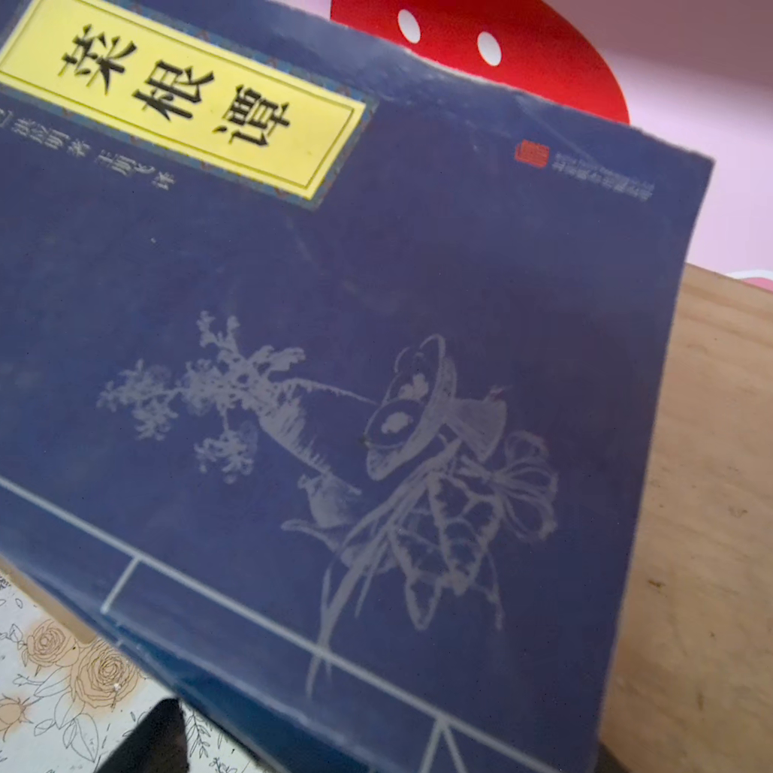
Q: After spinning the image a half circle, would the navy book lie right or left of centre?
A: right
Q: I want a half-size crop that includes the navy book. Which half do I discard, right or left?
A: right
